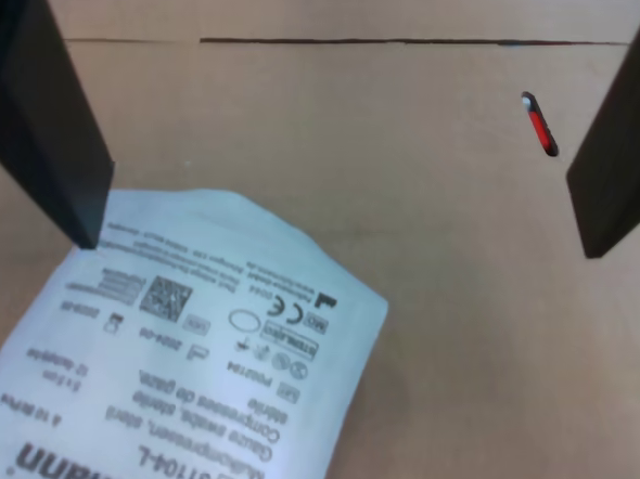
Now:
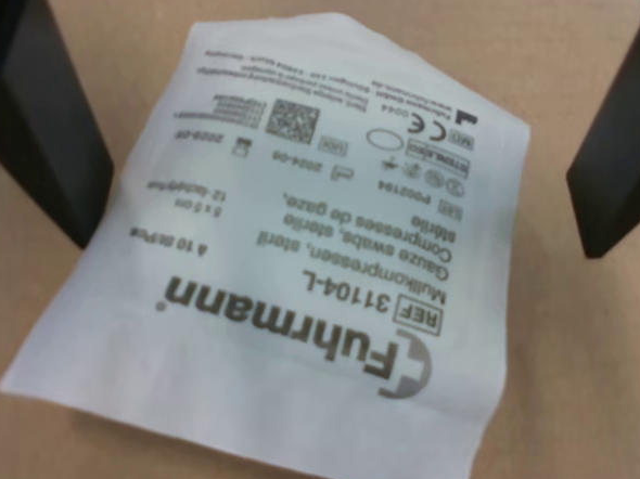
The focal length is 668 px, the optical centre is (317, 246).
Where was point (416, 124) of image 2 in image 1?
[276, 306]
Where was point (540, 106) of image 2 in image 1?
[428, 257]
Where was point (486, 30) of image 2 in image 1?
[390, 179]
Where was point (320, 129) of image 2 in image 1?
[188, 308]
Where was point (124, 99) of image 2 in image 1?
[43, 241]
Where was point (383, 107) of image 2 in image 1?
[251, 289]
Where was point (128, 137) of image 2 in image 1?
[42, 279]
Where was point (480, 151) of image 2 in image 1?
[331, 334]
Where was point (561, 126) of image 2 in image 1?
[444, 277]
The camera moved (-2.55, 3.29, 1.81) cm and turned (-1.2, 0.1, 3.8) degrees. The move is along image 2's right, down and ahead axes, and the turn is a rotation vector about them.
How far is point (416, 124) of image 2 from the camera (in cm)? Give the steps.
Same point in image 1: (276, 306)
Lens distortion: small
Corrected for the turn = (276, 306) rotated by (1.2, -0.1, -3.8) degrees = (278, 295)
Parallax in y = 295 − 124 = 171 px
Pixels from centre = 295 − 246 = 49 px
Depth = (focal length × move down − pixels from centre × move ahead) / parallax = (668 × 3.29 − 49 × 1.81) / 171 = (2197.72 − 88.69) / 171 = 2109.03 / 171 = 12.3 cm
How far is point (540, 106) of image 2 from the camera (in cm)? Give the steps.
Same point in image 1: (428, 257)
Lens distortion: small
Corrected for the turn = (428, 257) rotated by (1.2, -0.1, -3.8) degrees = (427, 236)
Parallax in y = 236 − 106 = 130 px
Pixels from centre = 236 − 246 = -10 px
Depth = (focal length × move down − pixels from centre × move ahead) / parallax = (668 × 3.29 − (-10) × 1.81) / 130 = (2197.72 − (-18.1)) / 130 = 2215.82 / 130 = 17.0 cm
